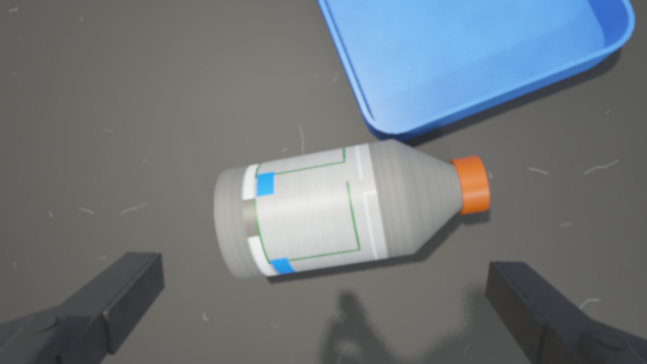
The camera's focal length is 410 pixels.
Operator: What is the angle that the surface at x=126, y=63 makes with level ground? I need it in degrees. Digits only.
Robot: 0
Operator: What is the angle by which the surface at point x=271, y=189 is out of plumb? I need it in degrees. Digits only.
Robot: 67
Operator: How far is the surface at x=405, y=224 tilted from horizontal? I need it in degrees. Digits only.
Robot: 29
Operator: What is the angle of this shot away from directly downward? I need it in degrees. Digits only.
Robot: 10
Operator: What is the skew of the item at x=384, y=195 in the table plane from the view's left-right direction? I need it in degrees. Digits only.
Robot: 9
